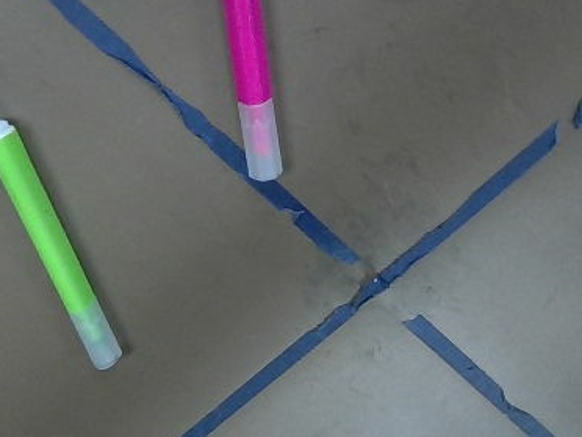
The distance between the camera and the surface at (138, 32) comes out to 11.9 in.
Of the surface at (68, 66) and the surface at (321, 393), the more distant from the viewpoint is the surface at (321, 393).
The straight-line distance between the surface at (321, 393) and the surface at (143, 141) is 6.6 in.
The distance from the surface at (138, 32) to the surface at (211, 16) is 1.3 in.
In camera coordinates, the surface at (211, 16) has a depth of 11.9 in.
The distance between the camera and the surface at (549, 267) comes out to 14.5 in.
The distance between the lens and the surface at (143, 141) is 12.7 in.
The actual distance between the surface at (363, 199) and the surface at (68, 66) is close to 5.8 in.
